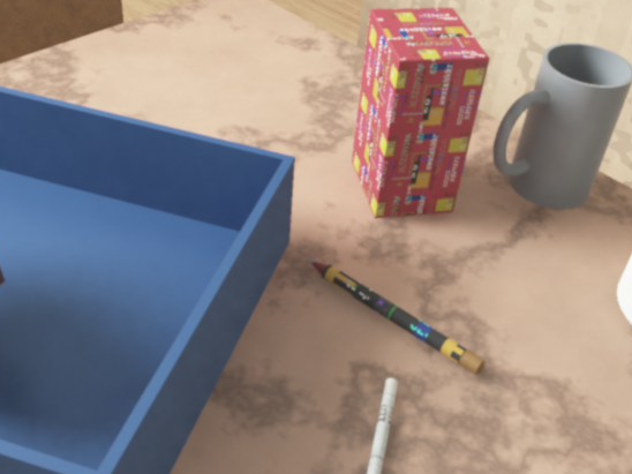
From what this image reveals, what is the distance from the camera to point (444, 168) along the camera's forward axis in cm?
58.1

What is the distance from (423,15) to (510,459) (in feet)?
1.017

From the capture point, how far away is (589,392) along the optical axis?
1.596 feet

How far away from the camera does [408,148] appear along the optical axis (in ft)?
1.842

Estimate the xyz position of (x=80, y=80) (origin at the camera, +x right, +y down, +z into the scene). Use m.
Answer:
(-0.213, -0.142, 0.719)

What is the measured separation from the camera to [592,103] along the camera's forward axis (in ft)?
1.845

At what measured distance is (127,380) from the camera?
0.465 m

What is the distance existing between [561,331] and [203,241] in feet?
0.831

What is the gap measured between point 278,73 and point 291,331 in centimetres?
33.0

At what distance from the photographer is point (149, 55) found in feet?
2.499

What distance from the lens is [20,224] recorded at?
56.2 centimetres

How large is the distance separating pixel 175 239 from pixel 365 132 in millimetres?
166

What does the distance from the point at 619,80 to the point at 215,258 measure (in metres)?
0.330

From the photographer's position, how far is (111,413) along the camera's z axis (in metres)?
0.447

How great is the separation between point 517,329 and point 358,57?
1.218ft

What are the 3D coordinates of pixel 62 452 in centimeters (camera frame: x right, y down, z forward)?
(-13.6, 11.6, 42.6)

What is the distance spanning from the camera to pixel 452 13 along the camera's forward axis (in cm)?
57.2

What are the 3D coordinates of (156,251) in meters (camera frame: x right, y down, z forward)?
(-0.111, 0.010, 0.550)
